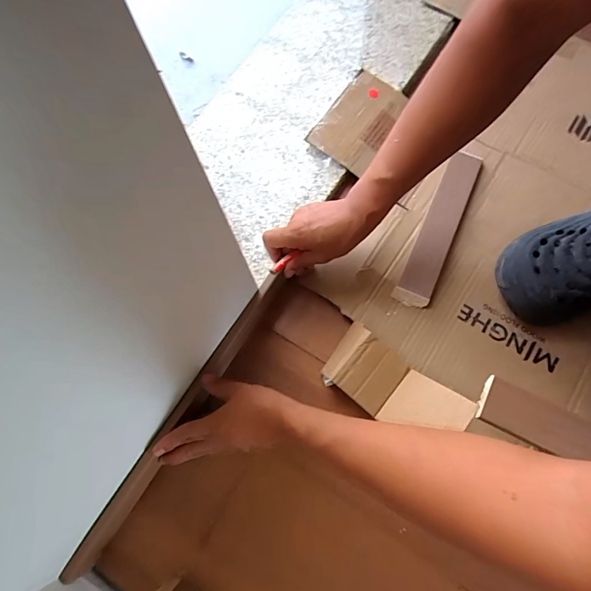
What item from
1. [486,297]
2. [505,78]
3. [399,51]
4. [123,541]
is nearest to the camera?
[505,78]

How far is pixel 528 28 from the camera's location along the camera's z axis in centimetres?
32.8

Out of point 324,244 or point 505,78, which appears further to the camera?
point 324,244

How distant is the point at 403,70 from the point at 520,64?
0.323 meters

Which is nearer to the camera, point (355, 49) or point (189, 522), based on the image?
point (189, 522)

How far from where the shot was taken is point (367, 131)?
23.63 inches

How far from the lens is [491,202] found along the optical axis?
1.891 feet

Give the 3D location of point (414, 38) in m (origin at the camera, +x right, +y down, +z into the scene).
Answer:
(0.202, -0.434, 0.647)

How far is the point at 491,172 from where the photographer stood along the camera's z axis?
0.586 metres

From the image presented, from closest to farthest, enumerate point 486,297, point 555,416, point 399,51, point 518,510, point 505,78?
1. point 518,510
2. point 505,78
3. point 555,416
4. point 486,297
5. point 399,51

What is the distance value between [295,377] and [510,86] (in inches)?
15.99

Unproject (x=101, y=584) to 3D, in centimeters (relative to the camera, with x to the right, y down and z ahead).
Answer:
(-22.5, 33.5, 44.5)

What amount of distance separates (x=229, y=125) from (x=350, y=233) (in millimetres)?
338

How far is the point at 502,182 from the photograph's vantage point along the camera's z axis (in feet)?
1.913

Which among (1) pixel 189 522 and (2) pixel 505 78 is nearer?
(2) pixel 505 78

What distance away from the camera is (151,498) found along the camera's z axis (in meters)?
0.483

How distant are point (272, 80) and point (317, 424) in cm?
60.3

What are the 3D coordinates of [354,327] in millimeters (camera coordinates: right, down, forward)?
(80, 42, 515)

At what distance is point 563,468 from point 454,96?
1.105ft

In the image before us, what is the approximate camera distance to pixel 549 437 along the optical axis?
397 millimetres

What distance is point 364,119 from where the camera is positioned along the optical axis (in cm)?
60.7

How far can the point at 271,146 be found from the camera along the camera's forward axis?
0.609m

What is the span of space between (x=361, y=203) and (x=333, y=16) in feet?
1.584
